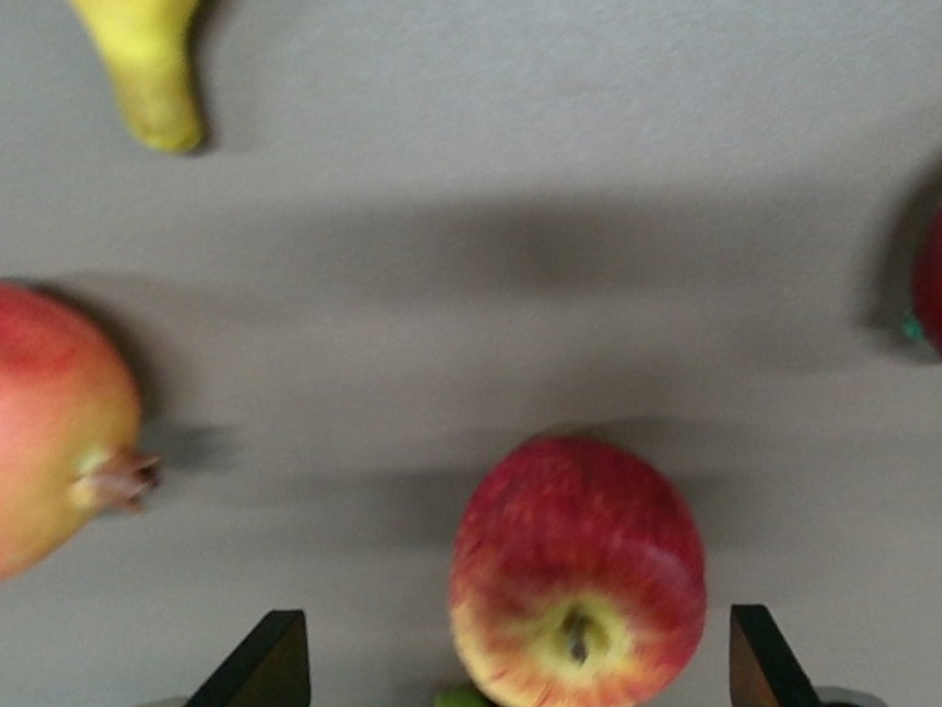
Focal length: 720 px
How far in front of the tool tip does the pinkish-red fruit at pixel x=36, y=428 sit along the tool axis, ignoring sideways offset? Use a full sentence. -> Along the tool axis, the pinkish-red fruit at pixel x=36, y=428 sits beyond the tool tip by 0.011 metres.
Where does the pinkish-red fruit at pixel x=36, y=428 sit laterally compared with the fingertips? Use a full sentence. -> To line the gripper up with the pinkish-red fruit at pixel x=36, y=428, it needs to move 0.118 metres to the left.
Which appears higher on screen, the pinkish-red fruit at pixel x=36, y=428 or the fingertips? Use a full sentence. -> In the photo, the pinkish-red fruit at pixel x=36, y=428 appears higher than the fingertips.
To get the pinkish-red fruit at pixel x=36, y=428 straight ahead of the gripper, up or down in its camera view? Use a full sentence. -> To aim directly at the pinkish-red fruit at pixel x=36, y=428, the end effector must shift, in its own camera frame, up.
